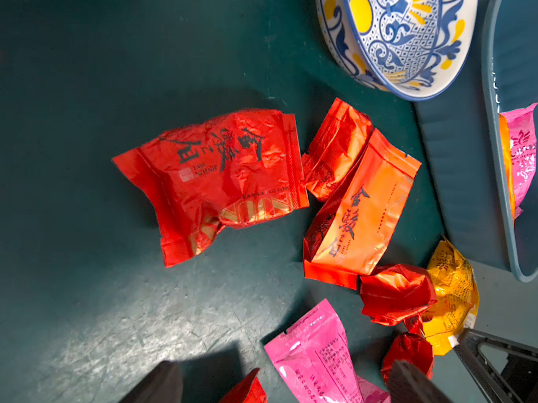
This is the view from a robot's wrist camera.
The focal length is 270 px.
Q1. If the photo were mistakenly rotated 180 degrees and then flipped left-to-right, which side of centre would the orange sachet at [351, 230] be on, right or left?
A1. Right

Q2. Suppose the photo fades out column by column, beginning on the left. Is the blue-and-yellow patterned bowl at [398, 43] gone before the middle of the picture?
A2. No

